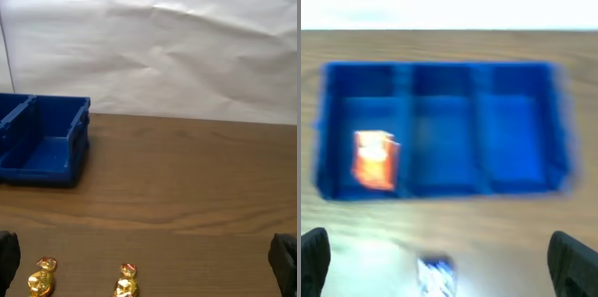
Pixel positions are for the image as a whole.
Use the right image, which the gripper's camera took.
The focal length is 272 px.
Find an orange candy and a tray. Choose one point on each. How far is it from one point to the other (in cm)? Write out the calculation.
Orange candy: at (374, 160), depth ≈ 34.2 cm
Tray: at (439, 69), depth ≈ 36.2 cm
Difference in the image plane ≈ 14.5 cm
Depth difference = 36.2 - 34.2 = 2.0 cm
Total distance = √(difference in the image plane² + depth difference²) = √(14.5² + 2.0²) = 14.6 cm
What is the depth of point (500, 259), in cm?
35.8
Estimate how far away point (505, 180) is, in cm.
38.9
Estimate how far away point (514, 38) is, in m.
0.48
